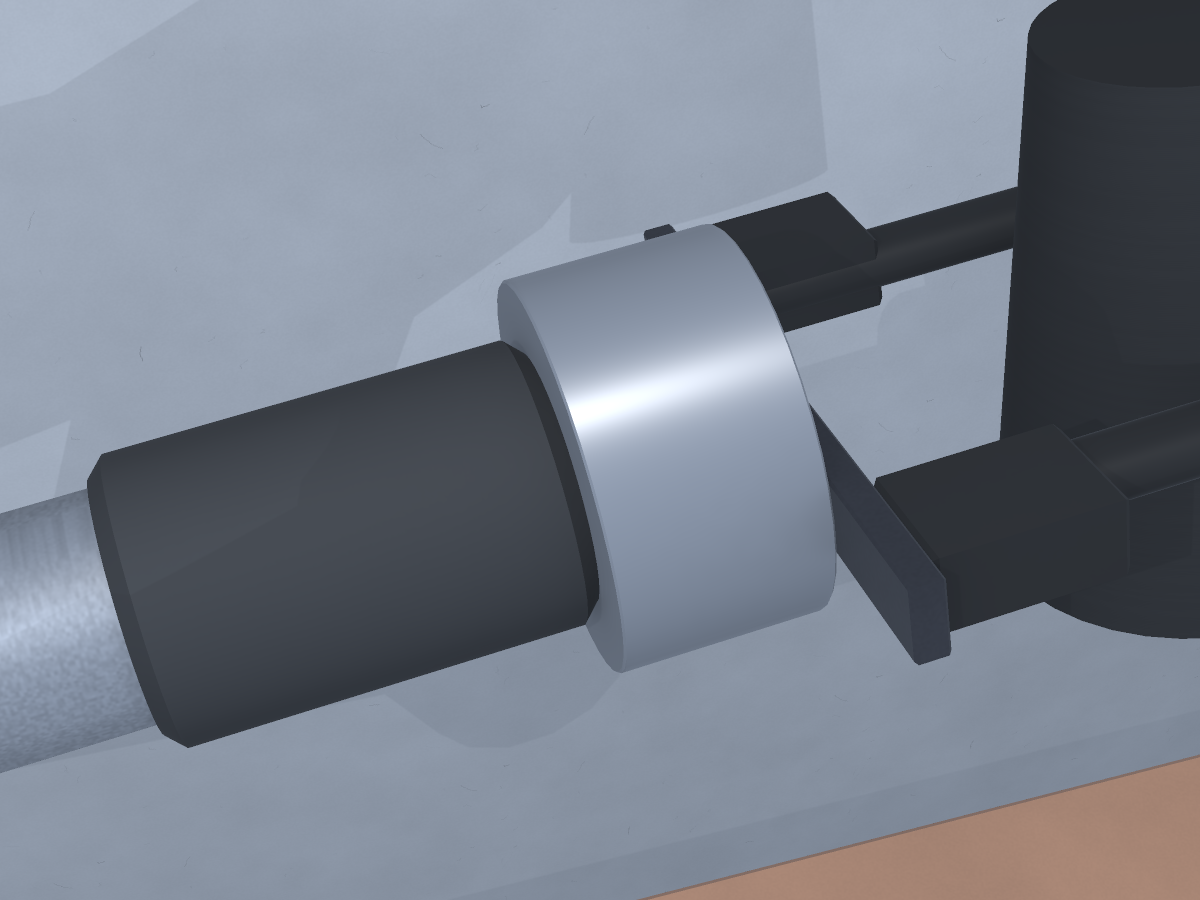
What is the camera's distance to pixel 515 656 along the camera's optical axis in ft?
2.360

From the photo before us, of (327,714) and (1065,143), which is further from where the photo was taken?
(327,714)

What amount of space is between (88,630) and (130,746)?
40.0cm

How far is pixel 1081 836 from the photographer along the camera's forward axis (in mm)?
531

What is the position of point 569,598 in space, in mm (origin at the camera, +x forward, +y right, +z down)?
(322, -5, 24)

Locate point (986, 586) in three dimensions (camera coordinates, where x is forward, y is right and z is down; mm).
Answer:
(298, 58, 20)

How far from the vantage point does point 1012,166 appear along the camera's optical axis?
2.035 feet

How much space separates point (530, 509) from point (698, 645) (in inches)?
1.58

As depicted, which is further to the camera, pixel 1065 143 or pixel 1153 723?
pixel 1153 723

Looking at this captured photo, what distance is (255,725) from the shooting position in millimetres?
325

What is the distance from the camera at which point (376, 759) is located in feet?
2.422

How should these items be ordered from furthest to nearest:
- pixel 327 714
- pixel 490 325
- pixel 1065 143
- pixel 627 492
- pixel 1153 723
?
pixel 1153 723 → pixel 327 714 → pixel 490 325 → pixel 1065 143 → pixel 627 492

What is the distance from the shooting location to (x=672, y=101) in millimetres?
563

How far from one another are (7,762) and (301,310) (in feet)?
0.906

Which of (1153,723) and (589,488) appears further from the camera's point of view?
(1153,723)

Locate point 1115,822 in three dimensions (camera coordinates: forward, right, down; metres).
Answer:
(0.534, 0.138, 0.100)

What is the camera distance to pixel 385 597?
1.020ft

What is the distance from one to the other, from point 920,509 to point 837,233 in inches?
3.62

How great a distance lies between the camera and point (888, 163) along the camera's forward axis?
1.982 ft

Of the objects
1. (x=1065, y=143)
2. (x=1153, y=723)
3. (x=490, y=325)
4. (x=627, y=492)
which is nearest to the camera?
(x=627, y=492)

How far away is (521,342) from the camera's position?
0.334 metres

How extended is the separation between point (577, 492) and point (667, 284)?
3.6 cm

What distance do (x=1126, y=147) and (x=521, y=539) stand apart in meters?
0.114
